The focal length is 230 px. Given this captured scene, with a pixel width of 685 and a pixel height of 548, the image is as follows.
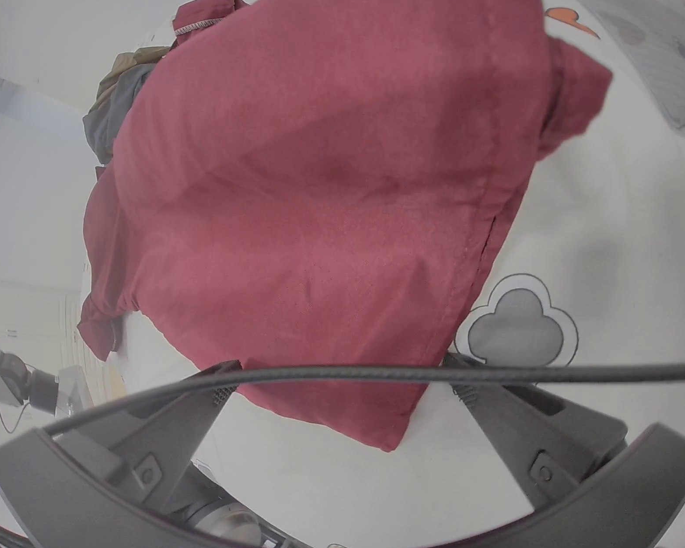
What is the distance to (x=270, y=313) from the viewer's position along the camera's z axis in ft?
0.365

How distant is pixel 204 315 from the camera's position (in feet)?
0.411

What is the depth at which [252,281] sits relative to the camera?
0.114 metres

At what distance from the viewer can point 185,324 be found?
0.131 meters

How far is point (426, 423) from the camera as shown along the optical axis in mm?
82

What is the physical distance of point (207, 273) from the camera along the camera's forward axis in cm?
12.7

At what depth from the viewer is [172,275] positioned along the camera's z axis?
0.144 m

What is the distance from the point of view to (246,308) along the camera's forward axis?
0.116 meters

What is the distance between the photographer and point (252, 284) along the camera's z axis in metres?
0.114
